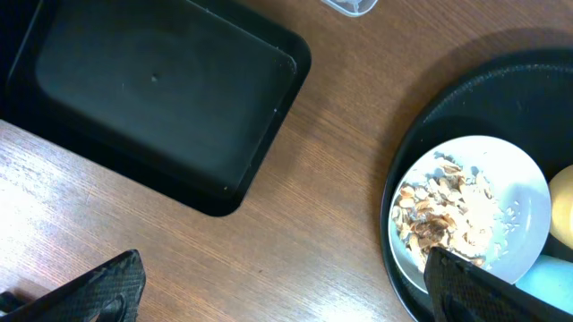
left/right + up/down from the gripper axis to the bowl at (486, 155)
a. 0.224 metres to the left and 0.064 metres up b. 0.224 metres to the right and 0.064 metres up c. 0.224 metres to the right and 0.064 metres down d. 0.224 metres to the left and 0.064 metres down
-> c.
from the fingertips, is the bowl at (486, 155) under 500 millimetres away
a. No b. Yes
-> b.
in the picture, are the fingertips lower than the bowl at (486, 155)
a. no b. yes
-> b.
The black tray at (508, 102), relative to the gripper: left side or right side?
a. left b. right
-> b.
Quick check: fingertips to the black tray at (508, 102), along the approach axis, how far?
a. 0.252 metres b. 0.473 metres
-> a.
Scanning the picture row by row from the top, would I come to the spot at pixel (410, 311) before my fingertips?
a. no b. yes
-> a.
